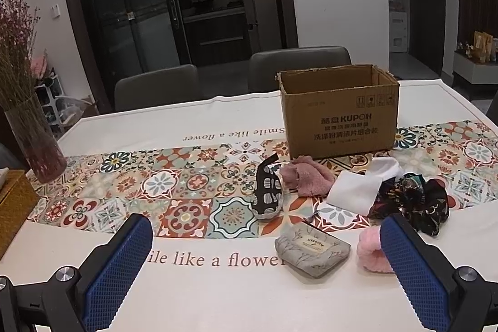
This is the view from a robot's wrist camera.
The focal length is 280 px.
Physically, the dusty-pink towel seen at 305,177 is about 9.0 cm in length.
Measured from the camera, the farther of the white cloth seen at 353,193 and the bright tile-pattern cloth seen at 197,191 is the bright tile-pattern cloth.
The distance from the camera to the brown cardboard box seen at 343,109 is 51.0 cm.
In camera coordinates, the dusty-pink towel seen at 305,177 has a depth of 48.4 cm.
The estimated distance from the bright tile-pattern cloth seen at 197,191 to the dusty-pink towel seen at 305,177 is 21.7 cm.
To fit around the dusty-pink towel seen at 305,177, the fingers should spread 6.4 cm.
